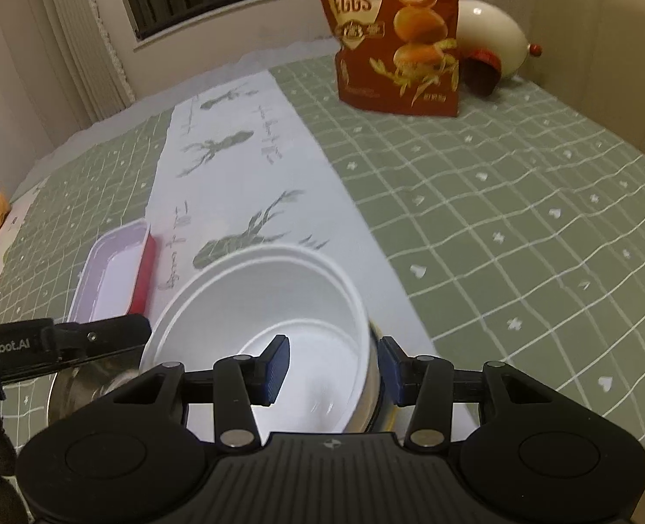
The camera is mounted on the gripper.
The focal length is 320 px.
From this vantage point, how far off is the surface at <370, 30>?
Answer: 45.2 centimetres
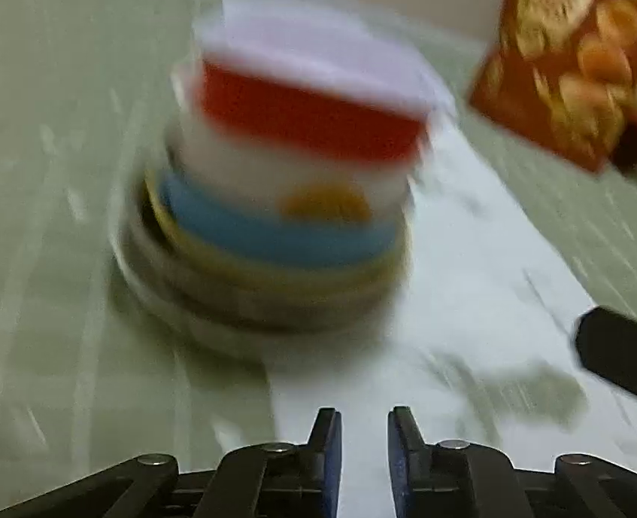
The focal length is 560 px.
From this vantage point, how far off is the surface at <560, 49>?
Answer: 76.9 centimetres
